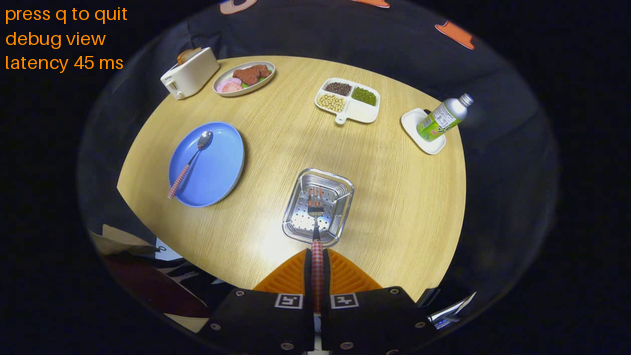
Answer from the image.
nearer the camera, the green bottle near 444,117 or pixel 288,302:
Pixel 288,302.
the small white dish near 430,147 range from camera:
13.1 inches.
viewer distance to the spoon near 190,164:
11.5 inches.
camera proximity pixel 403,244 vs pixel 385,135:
Pixel 403,244.
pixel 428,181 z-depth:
12.5 inches.
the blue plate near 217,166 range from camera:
11.9 inches.
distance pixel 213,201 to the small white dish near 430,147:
20.2 inches.
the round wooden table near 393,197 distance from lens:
12.0 inches.
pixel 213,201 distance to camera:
10.9 inches.
